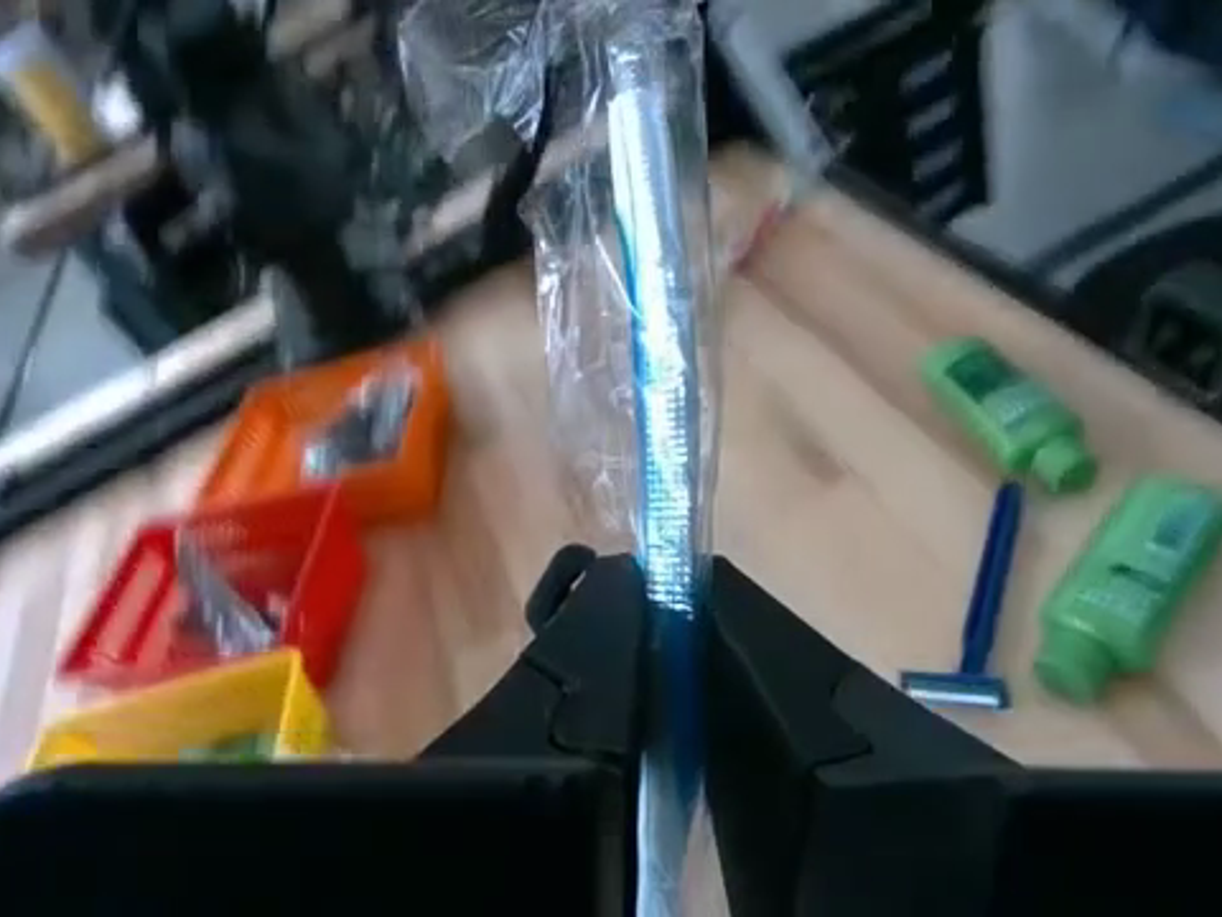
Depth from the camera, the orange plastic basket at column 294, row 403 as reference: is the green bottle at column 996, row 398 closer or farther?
Closer
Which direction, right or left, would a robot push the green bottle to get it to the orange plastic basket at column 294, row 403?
Left
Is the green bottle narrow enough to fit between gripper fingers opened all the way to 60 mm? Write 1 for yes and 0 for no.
1
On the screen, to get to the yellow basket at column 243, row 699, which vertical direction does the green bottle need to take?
Down
